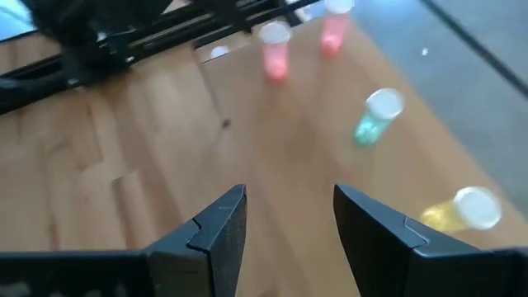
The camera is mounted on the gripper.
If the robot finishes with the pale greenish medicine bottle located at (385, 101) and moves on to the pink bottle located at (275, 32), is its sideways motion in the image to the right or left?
Left.
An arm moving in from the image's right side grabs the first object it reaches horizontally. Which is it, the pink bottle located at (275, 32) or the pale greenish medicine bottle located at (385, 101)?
The pale greenish medicine bottle.
